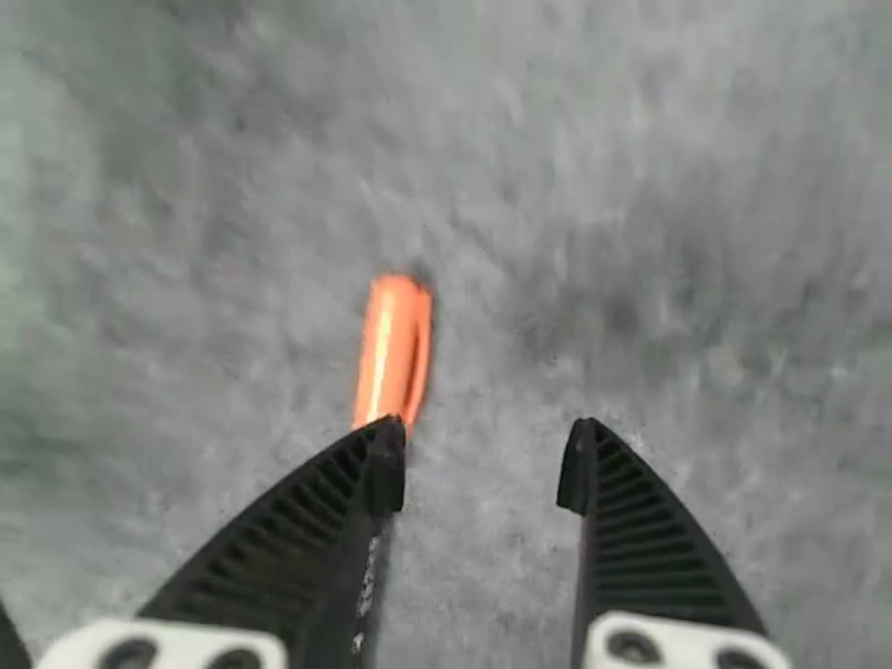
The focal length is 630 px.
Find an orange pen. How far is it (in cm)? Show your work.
Position in the image: (392, 350)
Edges: (360, 349), (429, 359)
Apparent size = √((429 - 360)² + (359 - 349)²) = 70 px
Physical size ≈ 1.8 cm
Depth = focal length × physical size / apparent size = 630 × 1.8 / 70 = 16.2 cm
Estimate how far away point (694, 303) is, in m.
0.156
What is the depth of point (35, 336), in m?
0.169
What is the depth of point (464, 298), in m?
0.160
